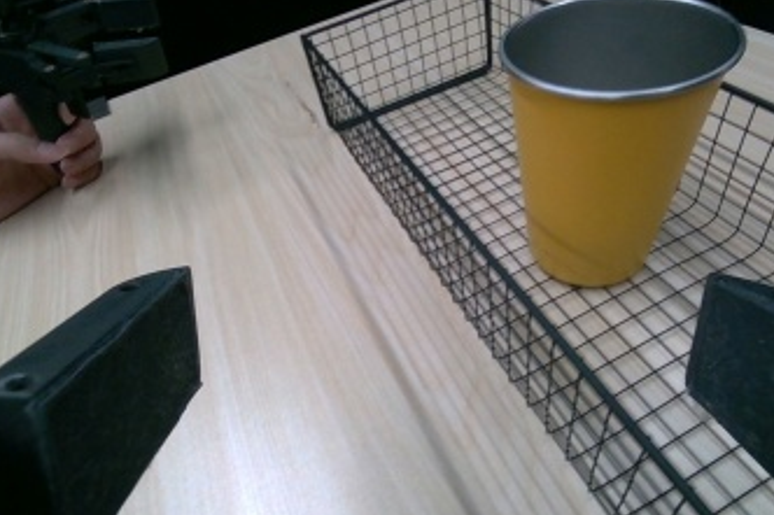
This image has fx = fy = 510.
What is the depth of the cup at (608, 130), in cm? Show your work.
Physical span ≈ 7.4 cm
Edges: (509, 83), (684, 166)
Span in pixels = √((684 - 509)² + (166 - 83)²) = 194 px
Depth = focal length × physical span / span in pixels = 510 × 7.4 / 194 = 19.5 cm
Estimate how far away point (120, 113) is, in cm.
49.3
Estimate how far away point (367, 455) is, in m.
0.21
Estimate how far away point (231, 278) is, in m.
0.30
